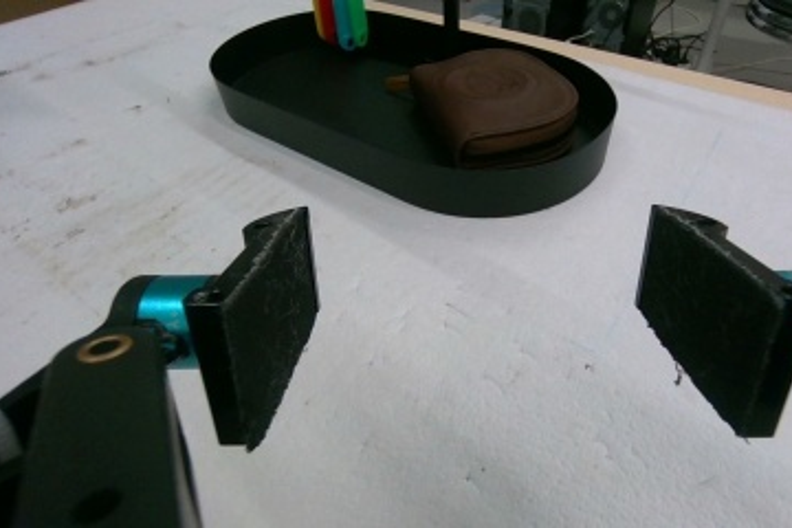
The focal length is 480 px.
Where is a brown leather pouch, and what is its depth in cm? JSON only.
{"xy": [498, 104], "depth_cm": 27.7}
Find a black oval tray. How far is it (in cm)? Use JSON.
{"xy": [304, 122], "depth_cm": 27.6}
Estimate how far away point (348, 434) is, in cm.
17.1
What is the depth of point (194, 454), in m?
0.168
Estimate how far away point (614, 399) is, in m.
0.176
